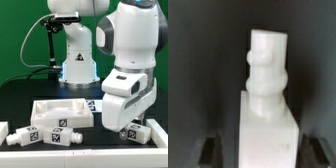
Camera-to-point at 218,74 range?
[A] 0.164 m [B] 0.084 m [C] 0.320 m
B
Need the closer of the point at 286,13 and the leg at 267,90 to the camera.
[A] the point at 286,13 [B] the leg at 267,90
B
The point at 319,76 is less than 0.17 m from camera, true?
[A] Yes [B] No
A
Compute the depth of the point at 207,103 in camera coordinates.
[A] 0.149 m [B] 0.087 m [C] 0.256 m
B
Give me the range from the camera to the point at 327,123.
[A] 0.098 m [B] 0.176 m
A
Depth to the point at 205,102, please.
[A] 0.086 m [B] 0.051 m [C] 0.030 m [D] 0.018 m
A
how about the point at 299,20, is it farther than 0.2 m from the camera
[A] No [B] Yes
A
